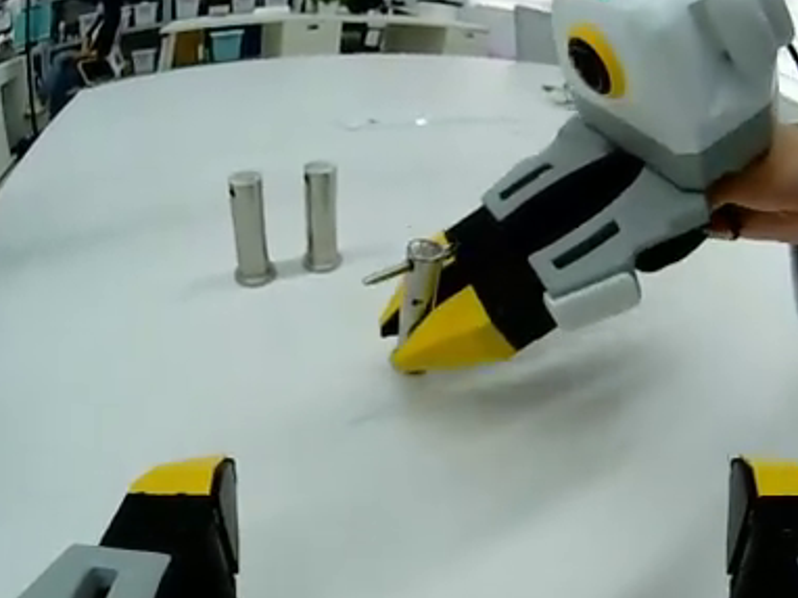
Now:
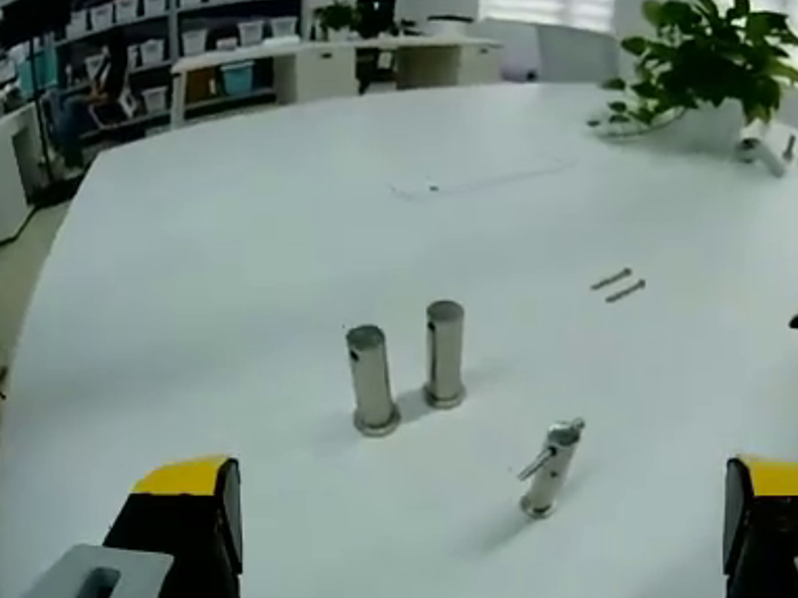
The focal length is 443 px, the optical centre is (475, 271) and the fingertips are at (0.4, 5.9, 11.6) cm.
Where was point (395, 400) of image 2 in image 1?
[273, 259]
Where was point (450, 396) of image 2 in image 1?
[325, 261]
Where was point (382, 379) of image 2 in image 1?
[258, 227]
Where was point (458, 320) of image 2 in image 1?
[331, 178]
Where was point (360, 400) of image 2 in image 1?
[239, 252]
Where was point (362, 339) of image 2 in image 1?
[241, 181]
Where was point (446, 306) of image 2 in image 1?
[321, 164]
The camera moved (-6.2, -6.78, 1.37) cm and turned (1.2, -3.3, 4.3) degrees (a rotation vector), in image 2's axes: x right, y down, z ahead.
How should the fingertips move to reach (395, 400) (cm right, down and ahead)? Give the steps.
Match in image 1: (273, 259)
Lens distortion: small
Without the rotation = (273, 259) rotated by (-1.2, 3.3, -4.3) degrees = (303, 282)
Parallax in y = 282 - 400 = -118 px
Pixels from centre = 282 - 271 = 11 px
Depth = (focal length * move down - pixels from centre * move ahead) / parallax = (443 * (-6.78) - 11 * 1.37) / (-118) = (-3003.54 - 15.07) / (-118) = -3018.61 / (-118) = 25.6 cm
Right of the camera ≈ -4.8 cm
Down from the camera ≈ 7.8 cm
From the fingertips = (right, down, depth) - fingertips = (-4.8, 7.8, 25.6) - (0.4, 5.9, 11.6) = (-5.2, 1.9, 14.0) cm
If I closed now, would that point be between the fingertips? no
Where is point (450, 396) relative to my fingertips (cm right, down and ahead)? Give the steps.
Match in image 1: (325, 261)
Lens distortion: small
Without the rotation = (325, 261) rotated by (-1.2, 3.3, -4.3) degrees = (353, 280)
Parallax in y = 280 - 396 = -116 px
Pixels from centre = 280 - 271 = 9 px
Depth = (focal length * move down - pixels from centre * move ahead) / parallax = (443 * (-6.78) - 9 * 1.37) / (-116) = (-3003.54 - 12.33) / (-116) = -3015.87 / (-116) = 26.0 cm
Right of the camera ≈ -1.5 cm
Down from the camera ≈ 7.5 cm
From the fingertips = (right, down, depth) - fingertips = (-1.5, 7.5, 26.0) - (0.4, 5.9, 11.6) = (-1.9, 1.6, 14.4) cm
If I closed now, would that point be between the fingertips? no
